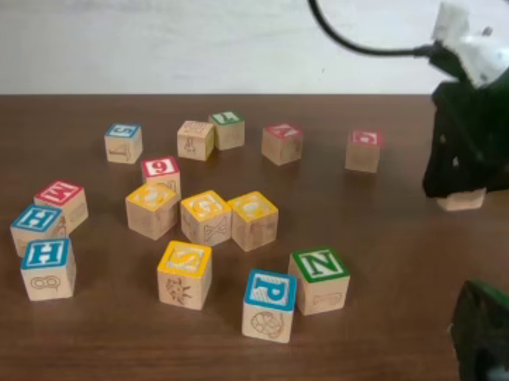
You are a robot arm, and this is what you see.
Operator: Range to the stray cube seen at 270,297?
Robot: About 27.8 cm from the camera.
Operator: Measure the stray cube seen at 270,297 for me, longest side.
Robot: About 4.1 cm, I think.
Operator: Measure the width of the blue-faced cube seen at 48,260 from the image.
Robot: It's about 3.4 cm across.
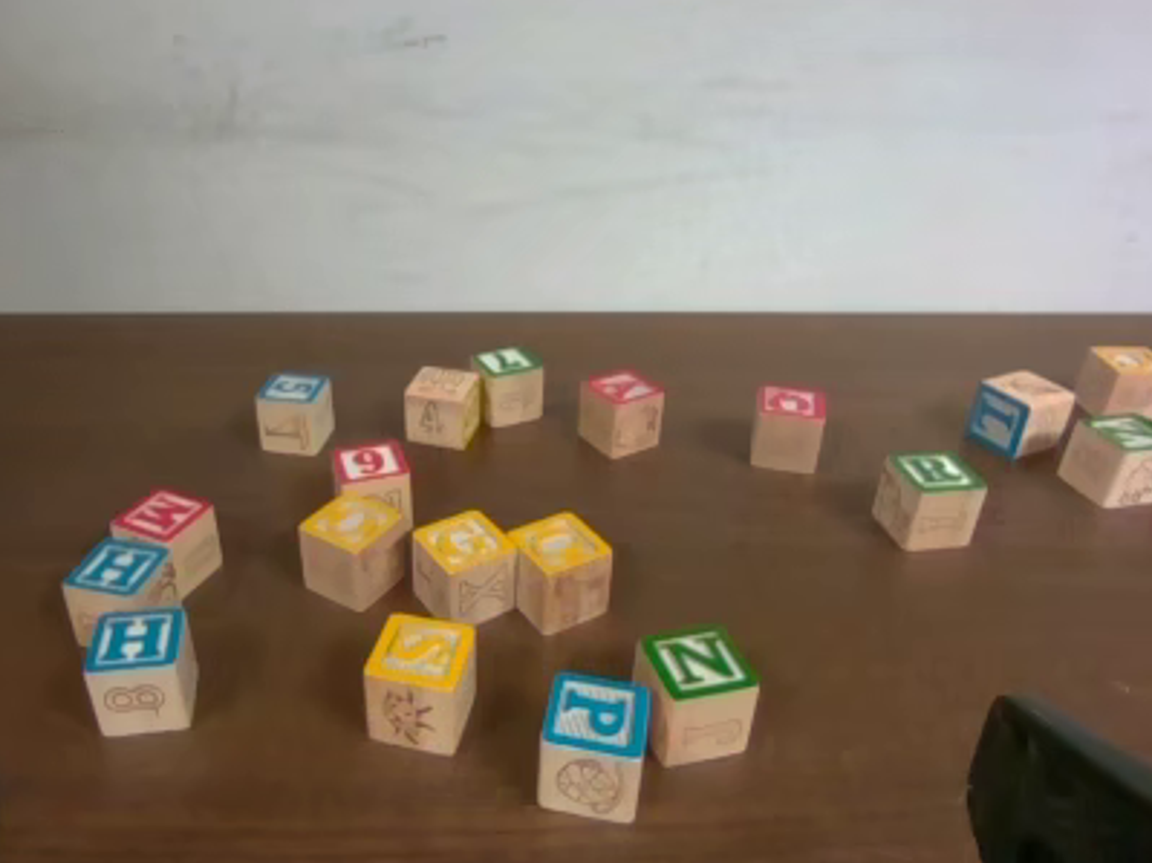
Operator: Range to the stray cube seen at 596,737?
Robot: About 27.7 cm from the camera.
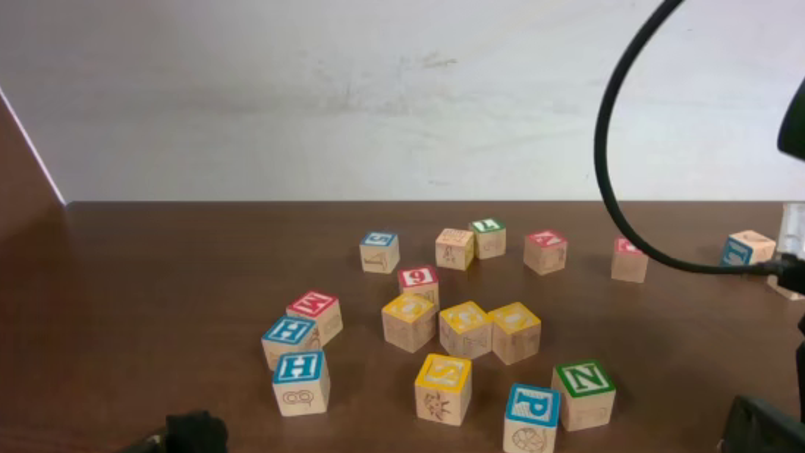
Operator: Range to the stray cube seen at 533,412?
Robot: About 27.8 cm from the camera.
